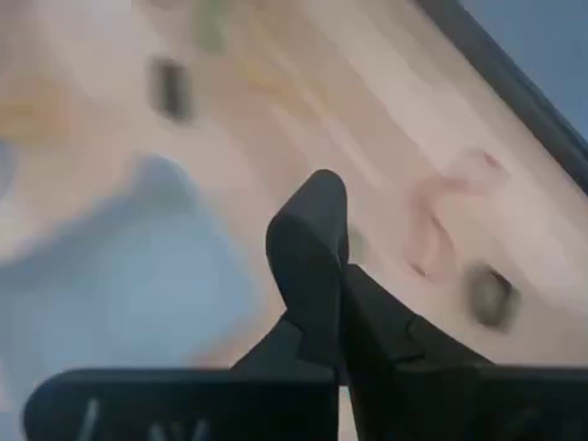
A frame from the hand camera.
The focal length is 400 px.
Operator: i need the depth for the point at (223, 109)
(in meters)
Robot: 0.378 m
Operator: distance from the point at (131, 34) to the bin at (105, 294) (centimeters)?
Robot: 25.5 cm
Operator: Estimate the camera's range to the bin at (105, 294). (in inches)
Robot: 13.2 in
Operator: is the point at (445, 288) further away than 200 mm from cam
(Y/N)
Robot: Y
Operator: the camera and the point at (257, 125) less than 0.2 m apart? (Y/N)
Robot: N
